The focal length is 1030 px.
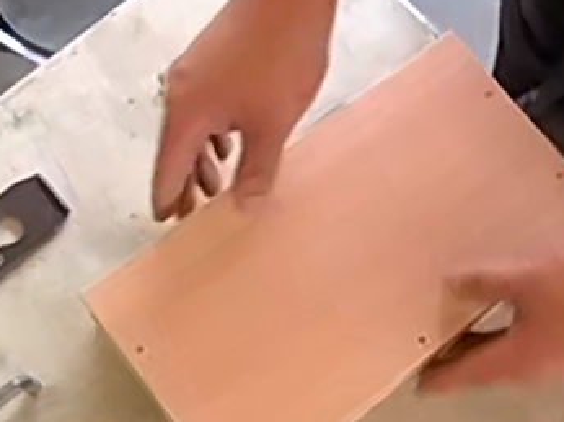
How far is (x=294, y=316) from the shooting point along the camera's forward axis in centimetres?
56.3

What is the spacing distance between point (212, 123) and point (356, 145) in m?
0.10

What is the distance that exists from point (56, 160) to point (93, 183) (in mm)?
29

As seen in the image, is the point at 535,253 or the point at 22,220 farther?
the point at 22,220

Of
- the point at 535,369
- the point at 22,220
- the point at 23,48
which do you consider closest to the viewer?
the point at 535,369

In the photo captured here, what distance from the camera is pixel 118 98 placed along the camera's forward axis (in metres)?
0.68

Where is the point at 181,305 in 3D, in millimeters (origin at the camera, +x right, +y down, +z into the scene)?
(-56, 52, 568)

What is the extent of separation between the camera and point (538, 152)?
0.60 m

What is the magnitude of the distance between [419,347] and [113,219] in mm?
213

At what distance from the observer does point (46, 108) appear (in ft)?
2.20

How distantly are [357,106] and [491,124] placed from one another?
0.259ft

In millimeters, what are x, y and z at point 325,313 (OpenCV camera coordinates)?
(24, 56, 563)

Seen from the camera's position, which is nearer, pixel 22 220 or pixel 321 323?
pixel 321 323

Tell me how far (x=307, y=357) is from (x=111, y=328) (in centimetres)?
10.9

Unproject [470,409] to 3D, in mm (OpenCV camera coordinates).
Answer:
(115, 121, 622)

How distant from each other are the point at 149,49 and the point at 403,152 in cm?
19.9

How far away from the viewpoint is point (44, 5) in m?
1.44

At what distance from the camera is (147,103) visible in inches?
26.68

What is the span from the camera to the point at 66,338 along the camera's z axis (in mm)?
621

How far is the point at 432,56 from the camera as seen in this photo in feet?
2.02

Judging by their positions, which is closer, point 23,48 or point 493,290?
point 493,290

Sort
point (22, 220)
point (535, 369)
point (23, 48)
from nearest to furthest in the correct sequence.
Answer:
point (535, 369), point (22, 220), point (23, 48)

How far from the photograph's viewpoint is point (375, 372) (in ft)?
1.82
